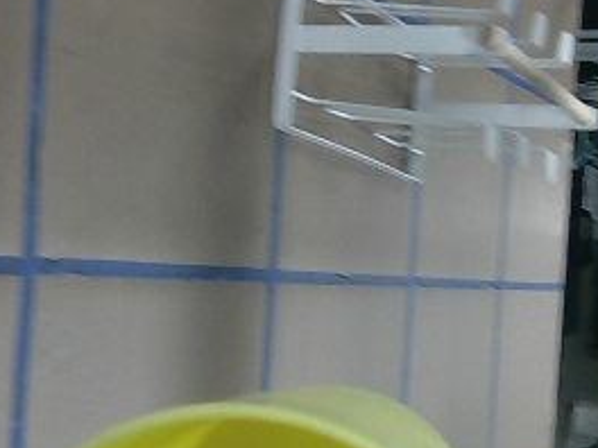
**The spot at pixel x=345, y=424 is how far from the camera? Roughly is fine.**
15 cm, roughly.

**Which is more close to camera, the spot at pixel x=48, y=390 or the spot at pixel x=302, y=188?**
The spot at pixel x=48, y=390, I think.

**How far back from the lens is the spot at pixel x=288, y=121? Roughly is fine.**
It's 79 cm away.

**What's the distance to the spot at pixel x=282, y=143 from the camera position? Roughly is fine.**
Looks like 79 cm.

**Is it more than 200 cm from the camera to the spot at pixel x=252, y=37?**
no

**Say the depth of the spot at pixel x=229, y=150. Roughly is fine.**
Close to 74 cm.

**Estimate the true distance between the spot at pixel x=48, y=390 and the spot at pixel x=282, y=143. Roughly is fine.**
Approximately 27 cm.

